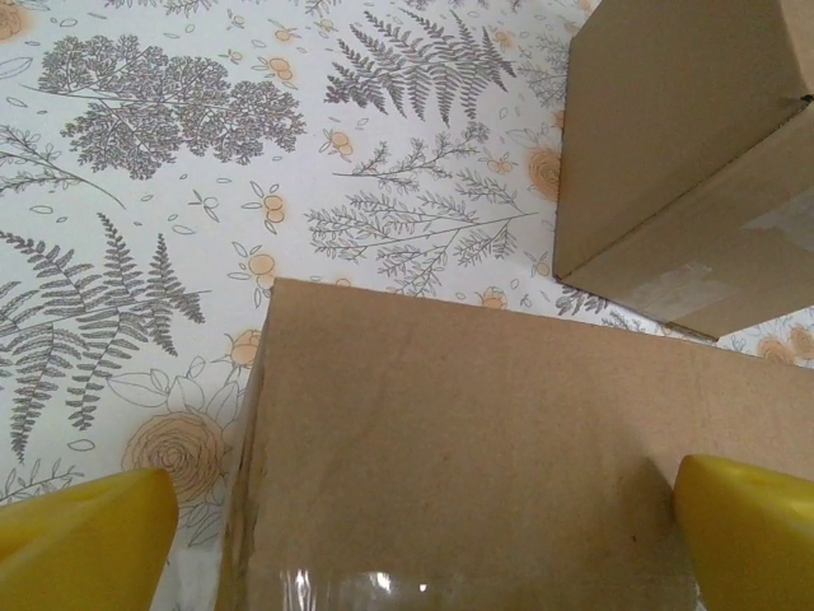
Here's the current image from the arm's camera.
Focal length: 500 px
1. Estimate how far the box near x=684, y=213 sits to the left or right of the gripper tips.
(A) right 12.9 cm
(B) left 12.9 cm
A
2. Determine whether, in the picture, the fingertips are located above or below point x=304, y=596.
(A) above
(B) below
A
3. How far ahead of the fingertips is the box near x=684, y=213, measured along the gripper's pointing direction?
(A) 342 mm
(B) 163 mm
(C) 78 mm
B
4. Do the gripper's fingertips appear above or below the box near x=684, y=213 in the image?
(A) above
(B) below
B
